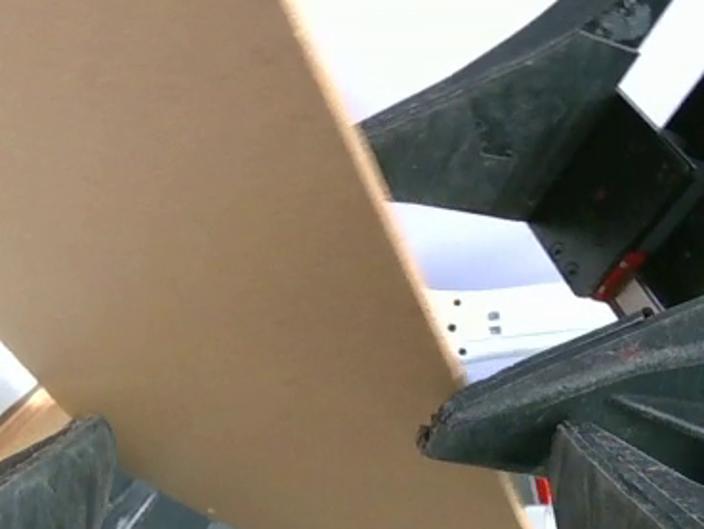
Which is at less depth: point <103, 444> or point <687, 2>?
Point <103, 444>.
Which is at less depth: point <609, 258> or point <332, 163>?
Point <332, 163>.
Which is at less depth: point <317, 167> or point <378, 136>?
Point <317, 167>.
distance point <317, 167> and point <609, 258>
0.114 m or so.
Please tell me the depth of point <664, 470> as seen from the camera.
That's 0.107 m.
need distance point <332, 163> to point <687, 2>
Approximately 0.648 m.
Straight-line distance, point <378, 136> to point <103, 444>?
They're about 0.109 m apart.
